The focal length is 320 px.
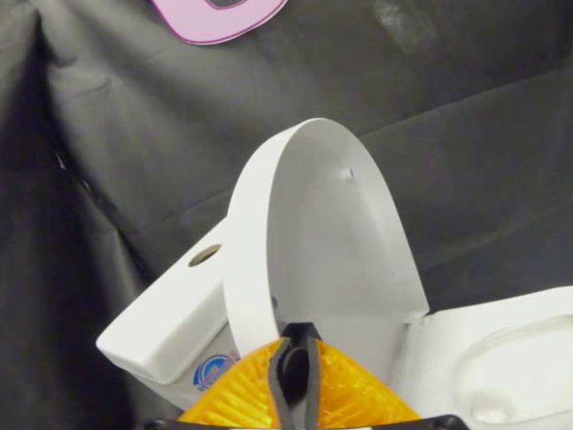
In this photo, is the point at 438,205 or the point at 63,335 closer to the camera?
the point at 63,335

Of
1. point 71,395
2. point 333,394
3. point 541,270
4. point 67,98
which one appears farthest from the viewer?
point 541,270

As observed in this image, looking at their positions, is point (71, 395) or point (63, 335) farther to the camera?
point (63, 335)

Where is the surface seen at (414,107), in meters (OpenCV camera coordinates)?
(0.240, -0.237, 0.538)

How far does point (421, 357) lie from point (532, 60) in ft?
2.356

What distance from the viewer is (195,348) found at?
217 millimetres

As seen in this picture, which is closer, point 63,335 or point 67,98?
point 63,335

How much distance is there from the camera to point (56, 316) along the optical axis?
36.9cm

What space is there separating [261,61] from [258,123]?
13.9cm

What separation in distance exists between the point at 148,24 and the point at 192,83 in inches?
7.93

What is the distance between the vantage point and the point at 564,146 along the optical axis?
516 millimetres

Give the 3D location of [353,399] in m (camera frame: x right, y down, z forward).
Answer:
(0.021, 0.070, 0.087)

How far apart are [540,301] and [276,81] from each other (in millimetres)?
614

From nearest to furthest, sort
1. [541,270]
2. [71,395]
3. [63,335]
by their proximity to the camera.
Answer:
[71,395]
[63,335]
[541,270]

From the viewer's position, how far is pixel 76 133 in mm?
562

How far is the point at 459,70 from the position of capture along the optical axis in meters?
0.492

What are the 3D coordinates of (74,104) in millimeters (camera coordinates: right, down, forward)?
(-474, -280, 547)

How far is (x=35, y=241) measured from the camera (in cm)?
39.6

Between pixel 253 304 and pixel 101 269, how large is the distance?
0.514 metres

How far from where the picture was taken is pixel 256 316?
134mm

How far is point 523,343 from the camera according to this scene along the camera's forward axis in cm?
32.6

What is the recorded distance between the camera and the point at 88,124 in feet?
1.846

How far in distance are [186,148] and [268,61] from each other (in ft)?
0.817
